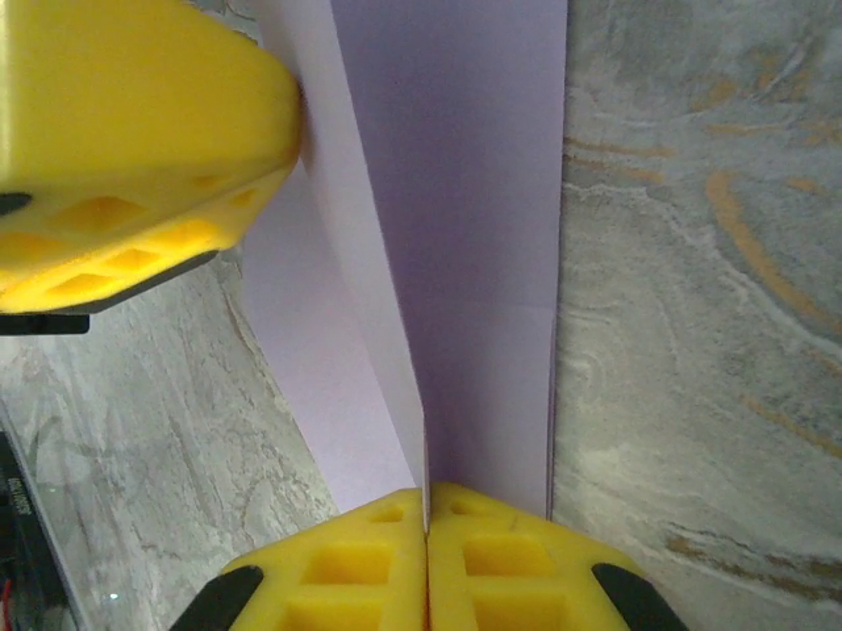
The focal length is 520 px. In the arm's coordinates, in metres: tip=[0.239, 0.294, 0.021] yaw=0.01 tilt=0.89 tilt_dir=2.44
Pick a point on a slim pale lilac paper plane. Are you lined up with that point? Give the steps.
Slim pale lilac paper plane: pixel (401, 257)
Going straight down, the gripper lands at: (449, 503)
Gap right in the image ≈ -0.011 m
Gap up in the image ≈ 0.049 m
Image right, in the arm's axes = (cos(yaw), sin(yaw)) = (cos(0.01), sin(0.01)) = (1.000, 0.010)
Image up, in the arm's axes = (-sin(yaw), cos(yaw)) = (-0.010, 1.000)
Move = gap right * image right + gap up * image up = -0.011 * (1.000, 0.010) + 0.049 * (-0.010, 1.000) = (-0.011, 0.049) m
Goal = tip + move = (0.239, 0.294) + (-0.011, 0.049) = (0.228, 0.343) m
Length of the move = sqrt((-0.011)^2 + 0.049^2) = 0.050 m
Lined up (within 0.02 m)? 0.050 >= 0.02, so no
